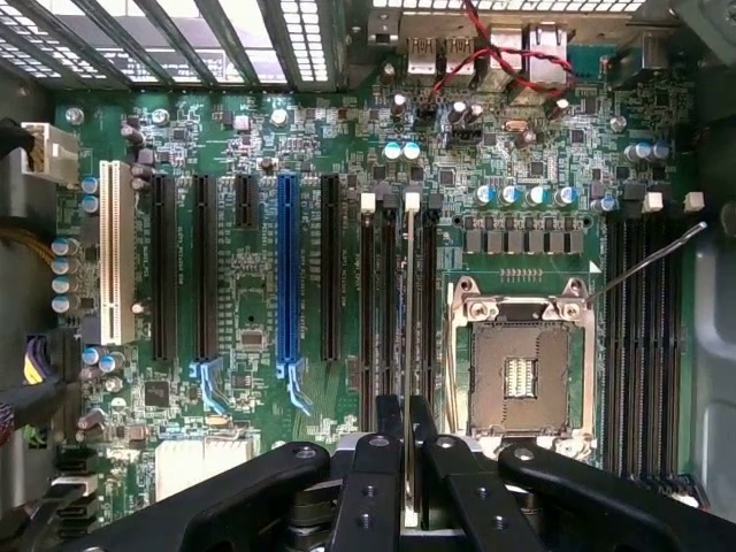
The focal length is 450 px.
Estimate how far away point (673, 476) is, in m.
0.23
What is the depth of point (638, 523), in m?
0.08
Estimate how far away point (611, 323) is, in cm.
22.7
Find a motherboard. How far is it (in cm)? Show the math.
Position in the image: (284, 259)
Edge pixels: (57, 311), (646, 255)
Span in pixels = sqrt((646 - 57)**2 + (311 - 255)**2) = 592 px
Actual span ~ 29.0 cm
Distance from the camera = focal length * actual span / span in pixels = 450 * 29.0 / 592 = 22.0 cm
